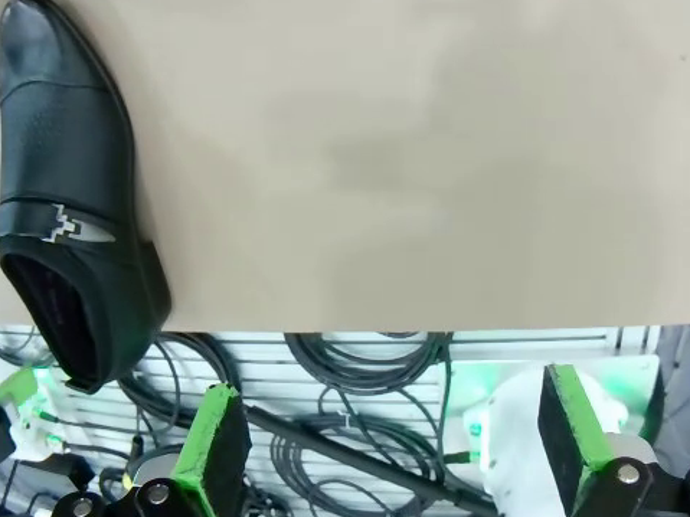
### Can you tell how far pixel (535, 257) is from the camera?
It's roughly 31.0cm from the lens.

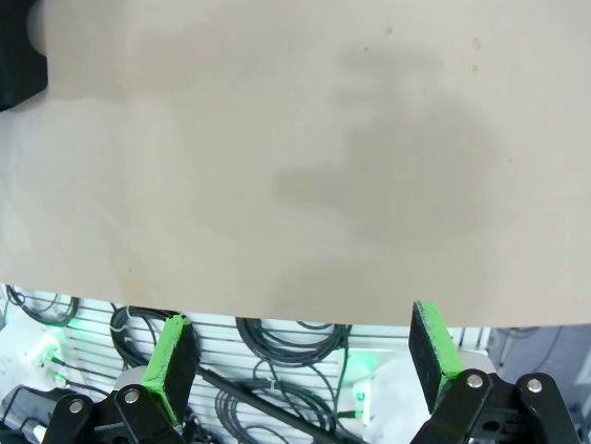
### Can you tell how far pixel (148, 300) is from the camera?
It's roughly 43.8cm from the lens.

